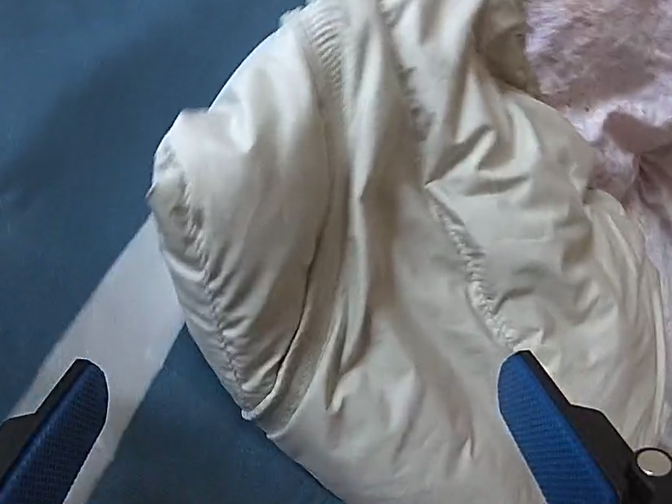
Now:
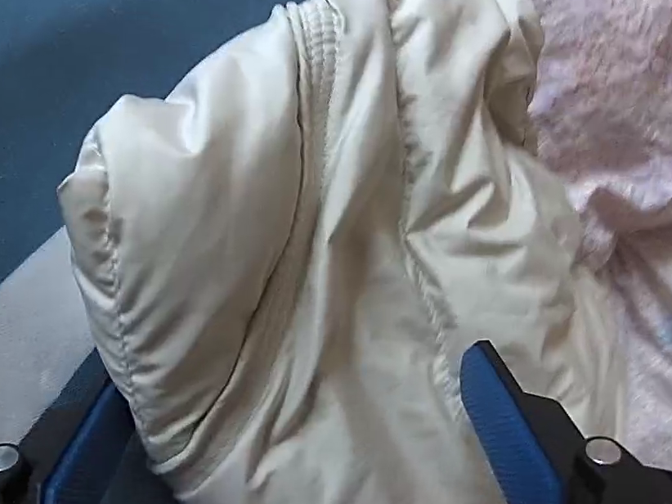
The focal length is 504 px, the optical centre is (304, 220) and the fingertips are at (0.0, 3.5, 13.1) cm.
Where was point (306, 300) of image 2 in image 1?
[350, 248]
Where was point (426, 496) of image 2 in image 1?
[481, 406]
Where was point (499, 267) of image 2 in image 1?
[510, 199]
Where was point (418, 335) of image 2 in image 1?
[451, 266]
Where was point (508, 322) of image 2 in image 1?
[527, 245]
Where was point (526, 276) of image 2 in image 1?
[536, 204]
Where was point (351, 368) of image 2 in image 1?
[397, 300]
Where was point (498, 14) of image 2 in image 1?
out of view
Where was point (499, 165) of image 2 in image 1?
[498, 112]
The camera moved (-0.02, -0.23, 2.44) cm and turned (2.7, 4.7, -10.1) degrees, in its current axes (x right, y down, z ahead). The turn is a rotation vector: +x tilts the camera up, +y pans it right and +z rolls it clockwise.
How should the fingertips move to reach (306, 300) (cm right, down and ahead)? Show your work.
Match in image 1: (350, 248)
Lens distortion: small
With the camera's turn undone = (350, 248) rotated by (-2.7, -4.7, 10.1) degrees = (301, 276)
Parallax in y = 276 − 300 = -24 px
Pixels from centre = 276 − 220 = 56 px
Depth = (focal length × move down − pixels from centre × move ahead) / parallax = (504 × (-0.23) − 56 × 2.44) / (-24) = (-115.92 − 136.64) / (-24) = -252.56 / (-24) = 10.5 cm
Right of the camera = (x − centre x) × depth / focal length = (306 − 304) × 10.5 / 504 = 0.0 cm
Down from the camera = (y − centre y) × depth / focal length = (300 − 220) × 10.5 / 504 = 1.7 cm
Offset = (right, down, depth) − fingertips = (0.0, 1.7, 10.5) − (0.0, 3.5, 13.1) = (0.0, -1.8, -2.6) cm
Would the fingertips close on that exact spot? no
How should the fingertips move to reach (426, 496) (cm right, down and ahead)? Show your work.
Match in image 1: (481, 406)
Lens distortion: too large to triangulate
Depth ≈ 11.1 cm
Right of the camera ≈ 3.1 cm
Down from the camera ≈ 7.0 cm
Offset = (right, down, depth) − fingertips = (3.1, 7.0, 11.1) − (0.0, 3.5, 13.1) = (3.1, 3.5, -2.0) cm
Would the fingertips close on that exact spot? no
